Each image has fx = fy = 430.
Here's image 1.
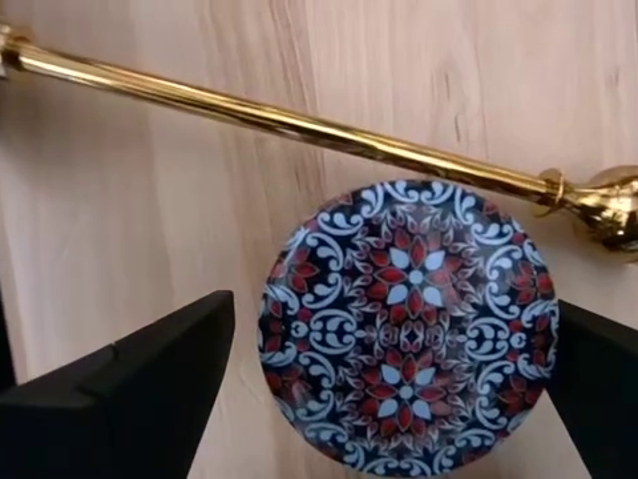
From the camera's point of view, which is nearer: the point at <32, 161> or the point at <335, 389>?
The point at <335, 389>.
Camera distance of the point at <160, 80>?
Approximately 9.7 centimetres.
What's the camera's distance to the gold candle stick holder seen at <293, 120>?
Approximately 9.9 centimetres.
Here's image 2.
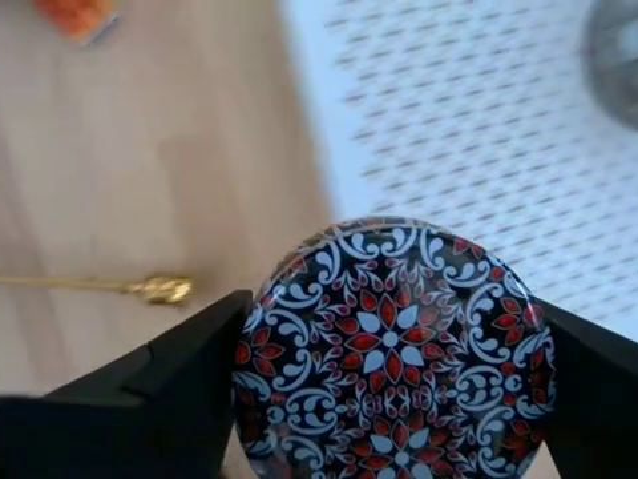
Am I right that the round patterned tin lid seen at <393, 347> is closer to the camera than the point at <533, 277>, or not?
Yes.
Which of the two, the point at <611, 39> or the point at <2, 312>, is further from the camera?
The point at <2, 312>.
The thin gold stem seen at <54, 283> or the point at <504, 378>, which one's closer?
The point at <504, 378>.
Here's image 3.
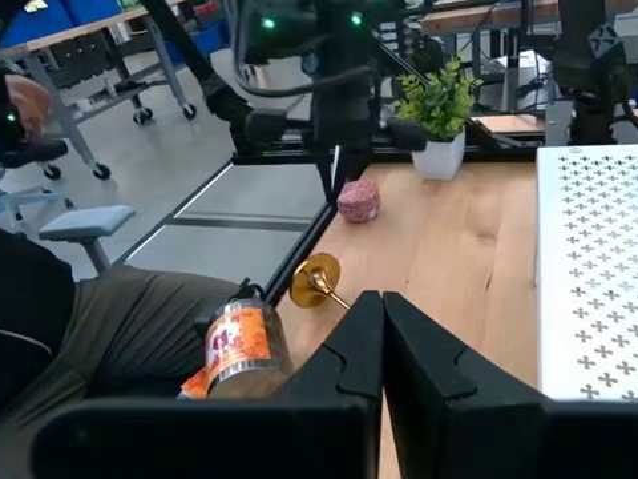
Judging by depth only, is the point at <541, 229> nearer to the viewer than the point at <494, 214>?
Yes.
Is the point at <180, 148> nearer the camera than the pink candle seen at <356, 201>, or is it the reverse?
The pink candle seen at <356, 201>.
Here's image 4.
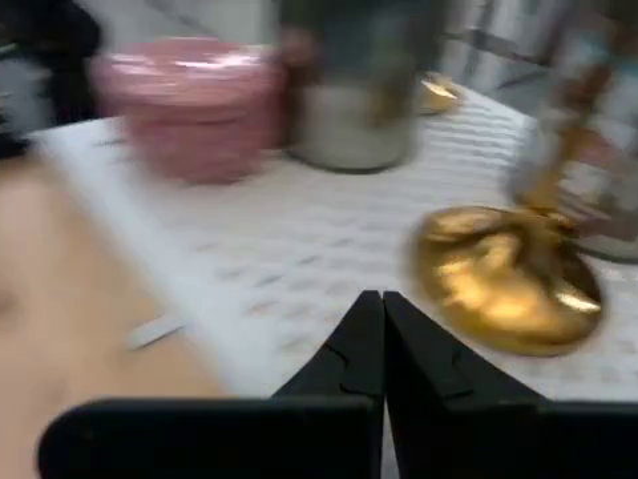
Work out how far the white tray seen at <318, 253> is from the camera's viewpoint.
Approximately 14.6 centimetres.
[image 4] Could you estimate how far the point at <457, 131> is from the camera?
Approximately 22.6 centimetres.
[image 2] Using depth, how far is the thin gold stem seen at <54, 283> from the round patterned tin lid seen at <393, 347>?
Approximately 30.5 centimetres.
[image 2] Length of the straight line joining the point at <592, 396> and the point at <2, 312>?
Approximately 35.5 centimetres.
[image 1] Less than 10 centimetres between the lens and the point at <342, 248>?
Yes.
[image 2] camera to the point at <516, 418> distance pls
Approximately 8.1 centimetres.
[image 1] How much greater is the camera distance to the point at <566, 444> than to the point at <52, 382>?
Approximately 6.1 centimetres.
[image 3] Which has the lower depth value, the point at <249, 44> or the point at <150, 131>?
The point at <249, 44>.
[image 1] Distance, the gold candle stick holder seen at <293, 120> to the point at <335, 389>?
Approximately 5.9 centimetres.
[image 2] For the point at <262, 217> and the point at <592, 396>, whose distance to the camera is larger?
The point at <262, 217>.
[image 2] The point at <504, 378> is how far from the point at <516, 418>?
Approximately 0.8 centimetres.
